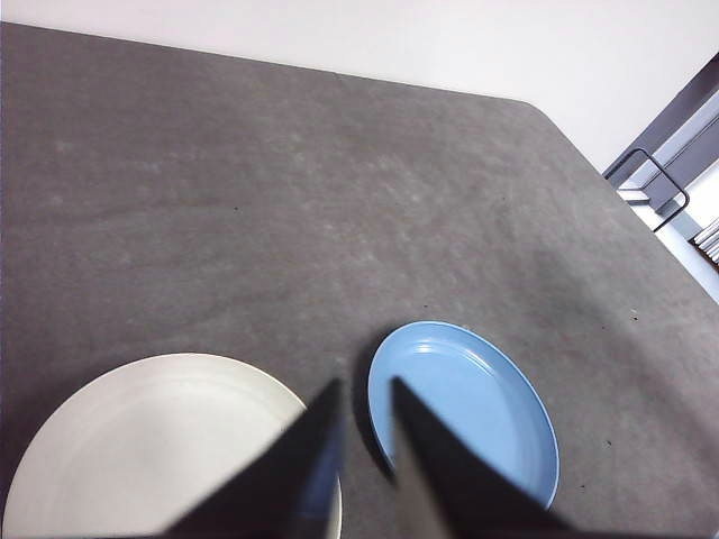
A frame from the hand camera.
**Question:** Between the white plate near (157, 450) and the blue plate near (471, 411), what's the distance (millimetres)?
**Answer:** 284 mm

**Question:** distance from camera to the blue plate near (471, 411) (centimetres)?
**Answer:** 49.6 cm

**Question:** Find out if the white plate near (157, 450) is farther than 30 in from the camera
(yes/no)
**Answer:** No

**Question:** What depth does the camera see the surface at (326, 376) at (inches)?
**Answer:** 17.7 in

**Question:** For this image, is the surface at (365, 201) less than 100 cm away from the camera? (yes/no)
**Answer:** Yes

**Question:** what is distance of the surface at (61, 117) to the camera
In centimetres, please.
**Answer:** 50.6 cm

